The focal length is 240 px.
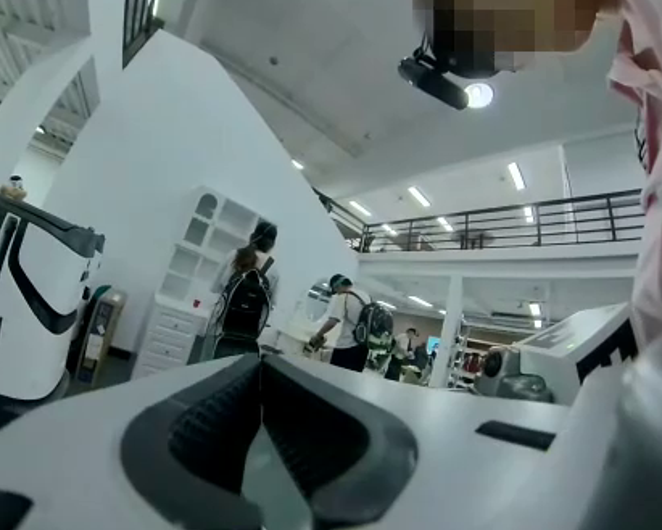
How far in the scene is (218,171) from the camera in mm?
2237

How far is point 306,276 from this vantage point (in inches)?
122.48

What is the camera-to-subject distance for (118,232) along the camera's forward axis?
158.6 cm

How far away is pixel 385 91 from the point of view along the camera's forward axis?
4.85m

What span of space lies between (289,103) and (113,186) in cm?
538.6

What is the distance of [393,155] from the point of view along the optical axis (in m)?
6.47

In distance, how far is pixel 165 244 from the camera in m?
1.89

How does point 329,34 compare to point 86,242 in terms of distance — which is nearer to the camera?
point 86,242

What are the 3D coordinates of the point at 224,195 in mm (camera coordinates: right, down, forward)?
(-1012, -675, 2129)

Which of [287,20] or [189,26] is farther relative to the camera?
[287,20]

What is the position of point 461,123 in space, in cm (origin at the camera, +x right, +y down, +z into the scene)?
(324.0, -314.5, 513.6)

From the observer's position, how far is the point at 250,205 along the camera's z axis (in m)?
2.51

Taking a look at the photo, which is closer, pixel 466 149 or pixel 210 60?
pixel 210 60

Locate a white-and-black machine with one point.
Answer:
(8, 308)

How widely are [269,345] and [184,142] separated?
2482 mm

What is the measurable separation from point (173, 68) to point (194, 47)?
0.49 metres

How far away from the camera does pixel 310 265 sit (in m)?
3.15

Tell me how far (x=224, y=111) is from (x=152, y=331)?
2.46m
